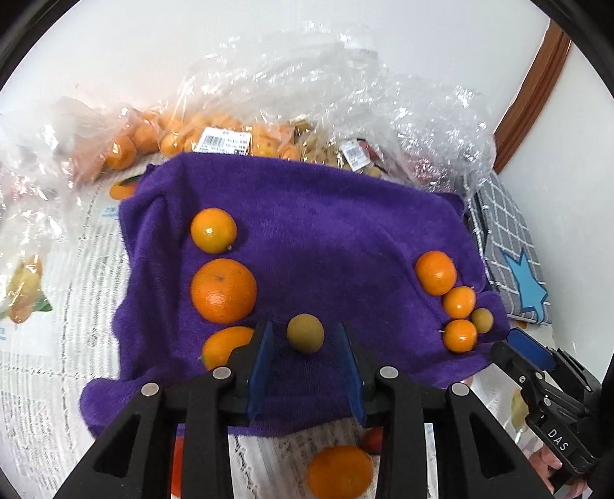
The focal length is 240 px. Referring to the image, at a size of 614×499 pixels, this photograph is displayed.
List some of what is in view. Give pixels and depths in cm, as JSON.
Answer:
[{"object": "purple towel", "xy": [328, 236], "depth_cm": 22.3}, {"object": "small brown-green round fruit", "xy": [306, 334], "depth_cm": 14.2}]

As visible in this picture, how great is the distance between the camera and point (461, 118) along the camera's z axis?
0.782ft

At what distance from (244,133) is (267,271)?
16.0 centimetres

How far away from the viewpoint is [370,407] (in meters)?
0.064

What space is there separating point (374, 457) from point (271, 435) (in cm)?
7.6

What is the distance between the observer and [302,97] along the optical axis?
27.1 cm

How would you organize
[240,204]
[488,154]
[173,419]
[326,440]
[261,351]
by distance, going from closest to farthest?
[173,419], [261,351], [326,440], [240,204], [488,154]

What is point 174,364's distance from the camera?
4.56 inches

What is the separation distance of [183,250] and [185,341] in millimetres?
71

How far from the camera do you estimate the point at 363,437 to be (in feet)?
0.404

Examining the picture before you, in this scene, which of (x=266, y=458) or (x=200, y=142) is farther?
(x=200, y=142)

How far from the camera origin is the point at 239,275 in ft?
0.460

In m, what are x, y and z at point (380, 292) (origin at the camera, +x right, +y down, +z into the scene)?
(0.063, 0.036, 0.201)

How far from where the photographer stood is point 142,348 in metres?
0.098

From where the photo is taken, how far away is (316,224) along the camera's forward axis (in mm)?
228

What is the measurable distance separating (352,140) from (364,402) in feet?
0.937

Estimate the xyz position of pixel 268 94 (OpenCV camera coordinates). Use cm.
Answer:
(-4.7, -19.5, 25.5)

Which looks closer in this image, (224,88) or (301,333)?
(301,333)
